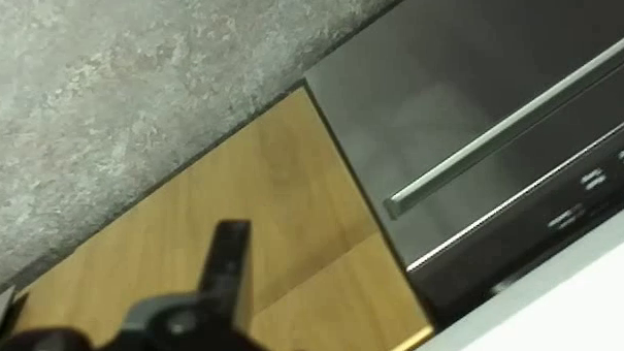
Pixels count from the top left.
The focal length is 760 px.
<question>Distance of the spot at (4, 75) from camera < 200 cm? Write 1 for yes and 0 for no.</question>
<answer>1</answer>
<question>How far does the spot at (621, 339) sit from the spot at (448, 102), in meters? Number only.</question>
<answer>0.308</answer>
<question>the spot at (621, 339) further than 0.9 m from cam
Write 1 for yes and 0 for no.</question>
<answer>0</answer>
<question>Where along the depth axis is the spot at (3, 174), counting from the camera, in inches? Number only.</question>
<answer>50.8</answer>
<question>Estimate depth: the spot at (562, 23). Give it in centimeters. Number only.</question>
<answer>71.9</answer>
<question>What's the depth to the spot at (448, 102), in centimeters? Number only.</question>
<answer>72.3</answer>
